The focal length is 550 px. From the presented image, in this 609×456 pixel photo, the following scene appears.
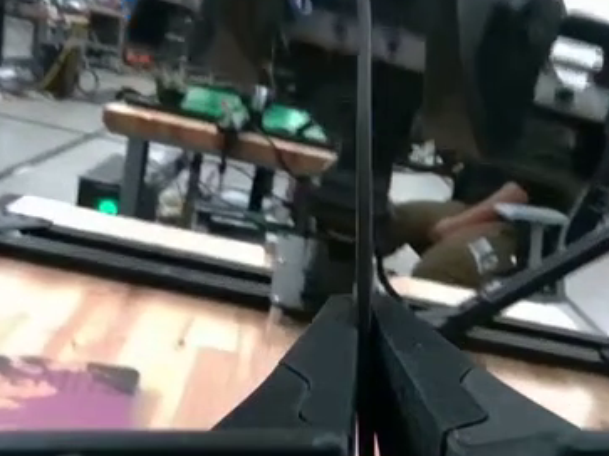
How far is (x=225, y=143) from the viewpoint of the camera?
1.537 meters

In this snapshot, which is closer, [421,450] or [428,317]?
[421,450]

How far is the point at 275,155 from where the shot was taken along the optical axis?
1533 mm

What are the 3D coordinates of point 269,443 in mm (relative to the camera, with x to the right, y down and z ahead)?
(-2, 14, 35)

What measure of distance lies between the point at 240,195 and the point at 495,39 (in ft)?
8.694

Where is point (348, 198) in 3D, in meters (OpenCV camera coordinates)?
(0.043, -0.029, 0.531)

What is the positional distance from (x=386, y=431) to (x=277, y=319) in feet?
1.574

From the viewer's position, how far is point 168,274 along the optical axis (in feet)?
1.891

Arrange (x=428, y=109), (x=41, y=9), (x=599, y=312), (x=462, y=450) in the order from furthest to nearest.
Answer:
(x=41, y=9), (x=599, y=312), (x=428, y=109), (x=462, y=450)

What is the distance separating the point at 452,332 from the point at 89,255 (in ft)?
1.308

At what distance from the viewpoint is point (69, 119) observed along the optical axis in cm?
473.4

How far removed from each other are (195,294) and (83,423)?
9.02 inches

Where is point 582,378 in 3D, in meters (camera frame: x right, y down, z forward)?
(0.310, 0.167, 0.594)

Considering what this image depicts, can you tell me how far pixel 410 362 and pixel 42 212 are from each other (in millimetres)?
668

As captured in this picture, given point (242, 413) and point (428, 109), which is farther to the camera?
point (428, 109)

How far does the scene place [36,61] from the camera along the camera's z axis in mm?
5120

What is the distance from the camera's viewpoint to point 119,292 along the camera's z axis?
0.548 meters

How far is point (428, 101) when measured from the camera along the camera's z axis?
16.6cm

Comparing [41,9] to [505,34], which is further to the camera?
[41,9]

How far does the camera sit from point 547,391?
0.549 meters

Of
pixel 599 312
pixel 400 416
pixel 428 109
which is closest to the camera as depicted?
pixel 400 416

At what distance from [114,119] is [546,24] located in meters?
1.504

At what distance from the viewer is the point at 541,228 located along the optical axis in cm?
172.3
